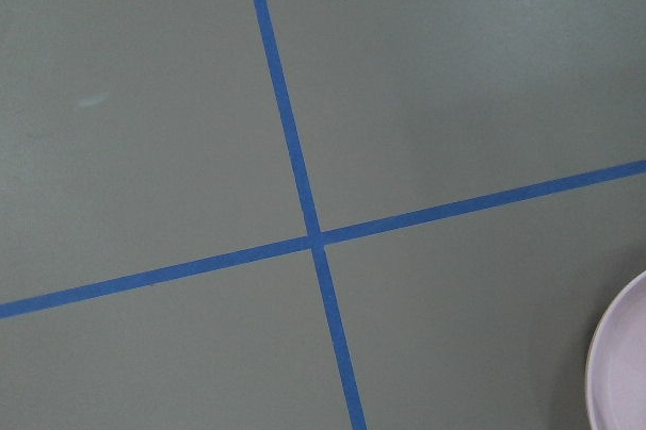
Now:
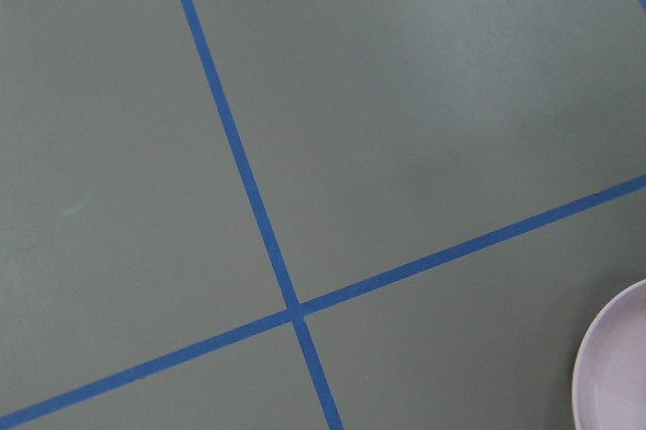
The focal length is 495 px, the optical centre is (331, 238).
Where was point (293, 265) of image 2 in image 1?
[319, 191]
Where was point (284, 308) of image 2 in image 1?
[304, 234]
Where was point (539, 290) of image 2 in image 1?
[570, 251]
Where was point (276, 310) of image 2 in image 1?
[297, 235]
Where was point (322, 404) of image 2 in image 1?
[332, 336]
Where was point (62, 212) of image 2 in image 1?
[81, 101]
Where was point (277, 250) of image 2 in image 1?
[304, 173]
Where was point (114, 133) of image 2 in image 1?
[144, 24]
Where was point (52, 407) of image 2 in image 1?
[55, 302]
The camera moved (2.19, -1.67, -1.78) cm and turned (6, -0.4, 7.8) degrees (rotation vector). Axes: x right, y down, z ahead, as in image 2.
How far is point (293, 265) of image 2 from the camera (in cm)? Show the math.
Same point in image 1: (319, 191)
Lens distortion: small
Without the rotation = (319, 191) rotated by (-6, 0.4, -7.8) degrees = (320, 245)
Parallax in x = 320 − 293 = 27 px
Pixels from centre = 320 − 331 = -11 px
Depth = (focal length × move right − pixels from centre × move ahead) ÷ parallax = (495 × 2.19 − (-11) × (-1.78)) ÷ 27 = (1084.05 − 19.58) ÷ 27 = 1064.47 ÷ 27 = 39.4 cm
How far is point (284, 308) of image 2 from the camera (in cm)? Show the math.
Same point in image 1: (304, 234)
Lens distortion: small
Without the rotation = (304, 234) rotated by (-6, 0.4, -7.8) degrees = (311, 289)
Parallax in x = 311 − 284 = 27 px
Pixels from centre = 311 − 331 = -20 px
Depth = (focal length × move right − pixels from centre × move ahead) ÷ parallax = (495 × 2.19 − (-20) × (-1.78)) ÷ 27 = (1084.05 − 35.6) ÷ 27 = 1048.45 ÷ 27 = 38.8 cm
